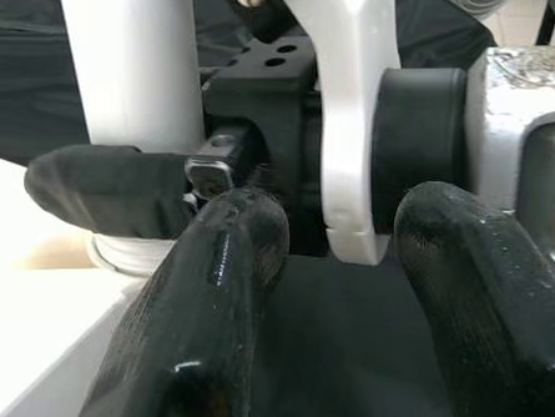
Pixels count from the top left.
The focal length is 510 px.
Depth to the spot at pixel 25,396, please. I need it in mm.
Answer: 115 mm.
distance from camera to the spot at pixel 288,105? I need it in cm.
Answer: 11.5 cm.
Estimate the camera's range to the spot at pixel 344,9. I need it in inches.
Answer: 3.6 in.
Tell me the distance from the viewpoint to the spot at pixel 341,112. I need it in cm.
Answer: 10.5 cm.
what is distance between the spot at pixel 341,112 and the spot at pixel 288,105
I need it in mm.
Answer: 15 mm.
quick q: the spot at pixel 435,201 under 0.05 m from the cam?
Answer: No.
